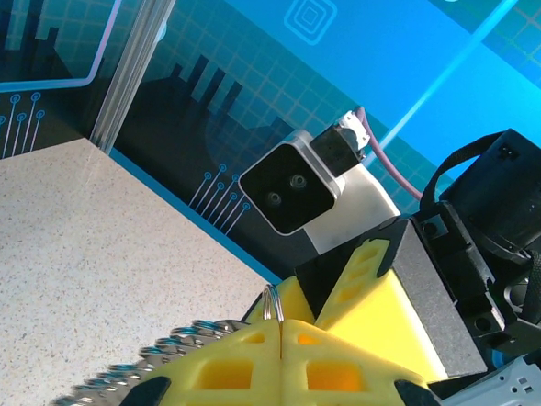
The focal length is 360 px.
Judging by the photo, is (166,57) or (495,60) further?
(166,57)

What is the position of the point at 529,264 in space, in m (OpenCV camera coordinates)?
(0.159, 0.037, 0.214)

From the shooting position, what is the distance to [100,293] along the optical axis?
0.551 meters

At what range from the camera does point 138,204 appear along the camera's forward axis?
2.445 feet

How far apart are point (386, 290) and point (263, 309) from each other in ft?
0.196

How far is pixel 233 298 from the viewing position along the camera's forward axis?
69.9 centimetres

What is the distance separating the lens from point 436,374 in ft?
0.329

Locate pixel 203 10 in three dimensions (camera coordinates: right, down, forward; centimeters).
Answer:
(-12.6, -36.2, 67.6)

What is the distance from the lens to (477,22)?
1.803 feet

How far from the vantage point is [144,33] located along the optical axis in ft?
2.312

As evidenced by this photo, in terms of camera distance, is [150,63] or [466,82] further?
[150,63]

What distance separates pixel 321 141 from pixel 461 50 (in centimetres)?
53.1

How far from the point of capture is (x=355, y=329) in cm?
10.4

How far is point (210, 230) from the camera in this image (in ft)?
2.722

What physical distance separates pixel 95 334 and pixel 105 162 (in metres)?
0.411

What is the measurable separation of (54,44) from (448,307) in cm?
67.3

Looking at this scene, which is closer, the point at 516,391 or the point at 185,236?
the point at 516,391
